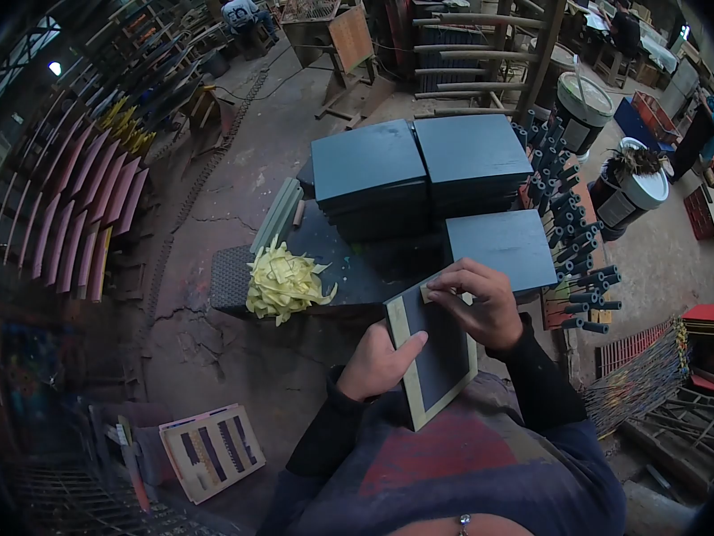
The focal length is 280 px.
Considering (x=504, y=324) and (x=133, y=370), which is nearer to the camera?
(x=504, y=324)

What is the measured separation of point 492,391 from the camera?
1.453 ft

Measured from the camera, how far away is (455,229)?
0.485 metres

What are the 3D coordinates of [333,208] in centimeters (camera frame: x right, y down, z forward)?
(-4.6, -11.7, 53.0)

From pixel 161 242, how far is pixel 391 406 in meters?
2.634

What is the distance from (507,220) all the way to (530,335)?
0.921ft

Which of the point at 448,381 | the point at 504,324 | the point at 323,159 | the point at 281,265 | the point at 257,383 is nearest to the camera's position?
the point at 504,324

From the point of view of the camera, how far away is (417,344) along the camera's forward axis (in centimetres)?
29.2

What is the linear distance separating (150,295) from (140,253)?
504mm

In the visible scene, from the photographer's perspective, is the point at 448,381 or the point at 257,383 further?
the point at 257,383

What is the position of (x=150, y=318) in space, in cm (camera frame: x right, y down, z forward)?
(-188.3, 46.7, 195.5)

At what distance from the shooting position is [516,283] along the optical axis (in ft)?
1.426

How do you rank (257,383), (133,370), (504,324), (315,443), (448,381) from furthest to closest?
(133,370) → (257,383) → (448,381) → (315,443) → (504,324)

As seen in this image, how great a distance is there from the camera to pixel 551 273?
1.389ft

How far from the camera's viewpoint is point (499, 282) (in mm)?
255

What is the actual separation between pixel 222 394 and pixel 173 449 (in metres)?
0.754

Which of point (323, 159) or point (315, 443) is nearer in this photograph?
point (315, 443)

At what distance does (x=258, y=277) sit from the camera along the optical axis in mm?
585

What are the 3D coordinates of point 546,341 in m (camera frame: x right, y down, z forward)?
(1.065, 0.413, 1.234)

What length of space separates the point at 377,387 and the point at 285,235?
59.4 centimetres

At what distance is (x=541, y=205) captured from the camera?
0.527m

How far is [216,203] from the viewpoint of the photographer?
212.7cm

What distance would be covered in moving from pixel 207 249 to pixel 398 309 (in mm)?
2118
